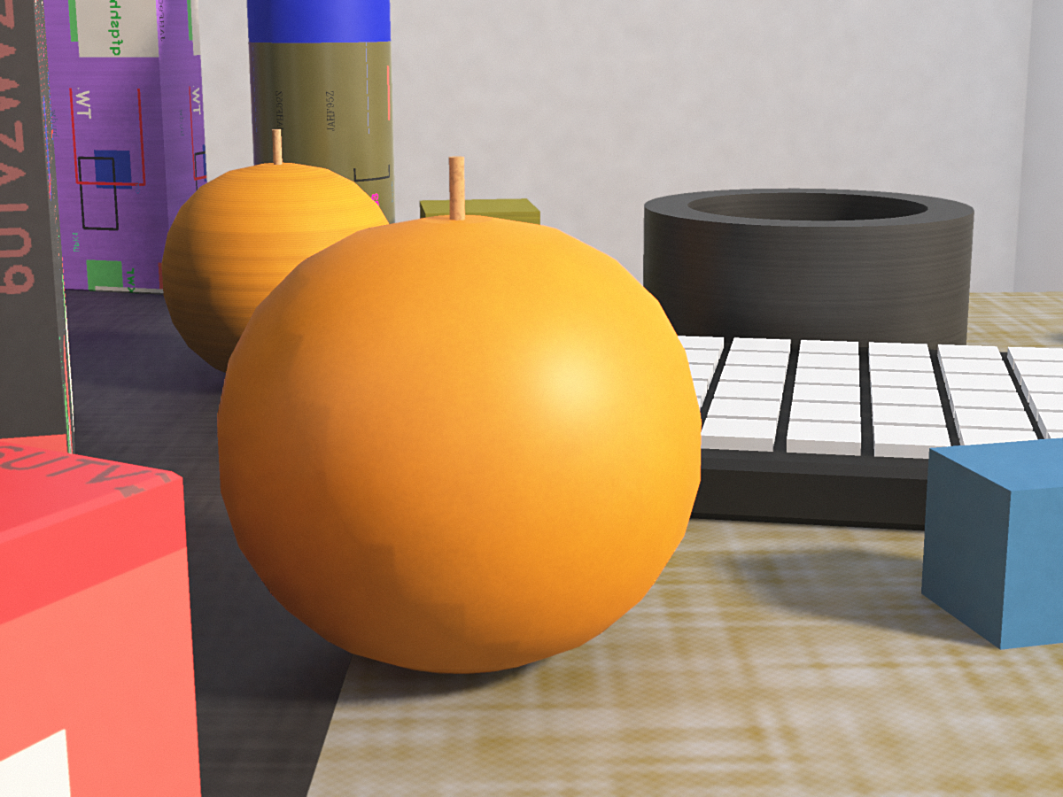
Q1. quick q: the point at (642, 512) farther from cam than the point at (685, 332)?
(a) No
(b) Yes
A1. a

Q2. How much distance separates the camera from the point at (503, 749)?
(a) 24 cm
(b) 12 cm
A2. a

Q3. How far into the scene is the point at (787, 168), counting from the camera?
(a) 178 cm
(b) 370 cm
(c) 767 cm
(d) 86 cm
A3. b

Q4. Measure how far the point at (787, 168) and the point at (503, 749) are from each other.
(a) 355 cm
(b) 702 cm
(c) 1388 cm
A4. a

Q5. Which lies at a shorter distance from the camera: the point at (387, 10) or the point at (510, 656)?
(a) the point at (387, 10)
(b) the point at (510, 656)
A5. b

